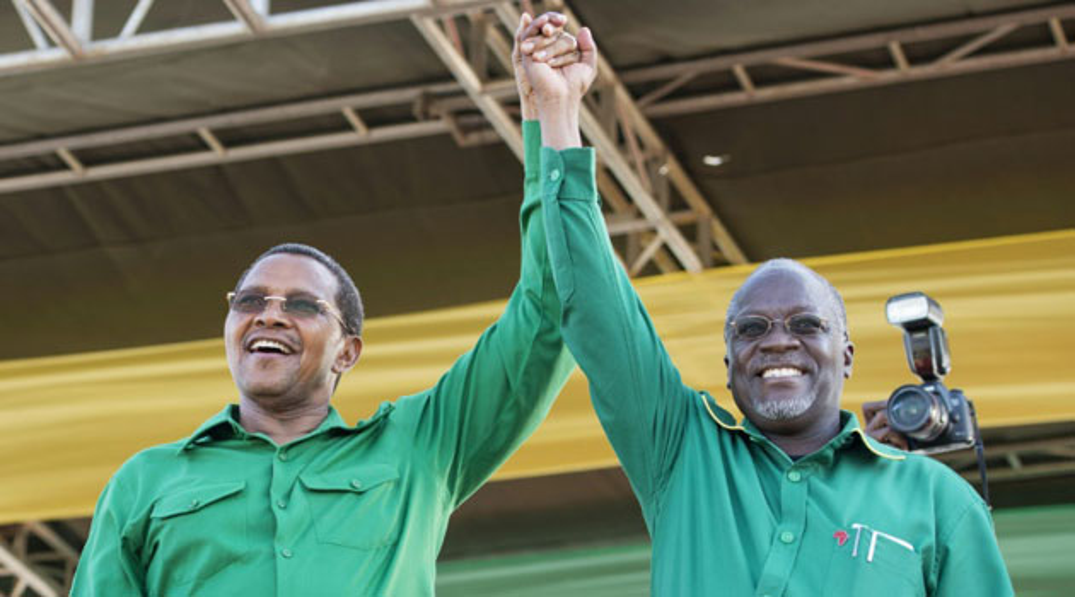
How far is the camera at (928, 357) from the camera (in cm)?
712.9
